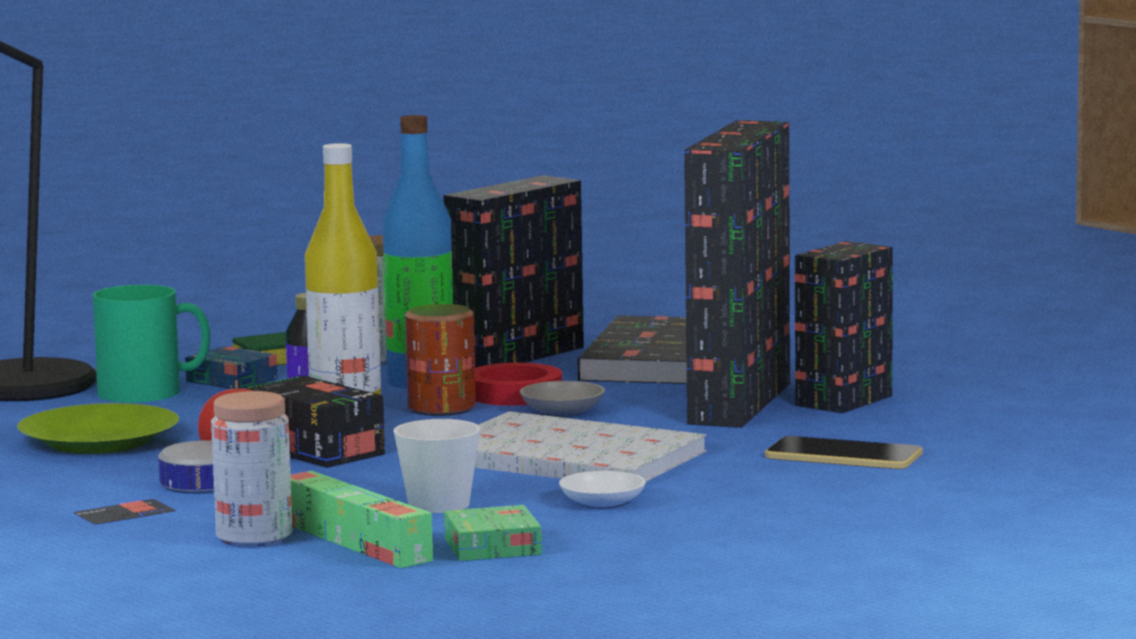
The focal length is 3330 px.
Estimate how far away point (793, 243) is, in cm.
452.8
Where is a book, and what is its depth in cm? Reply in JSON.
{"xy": [580, 446], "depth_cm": 338.4}
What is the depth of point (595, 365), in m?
3.744
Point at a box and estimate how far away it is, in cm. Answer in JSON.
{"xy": [737, 272], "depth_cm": 348.7}
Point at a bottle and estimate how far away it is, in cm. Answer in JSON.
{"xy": [414, 245], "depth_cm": 369.0}
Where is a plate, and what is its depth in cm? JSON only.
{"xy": [98, 427], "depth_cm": 355.7}
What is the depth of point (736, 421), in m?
3.522
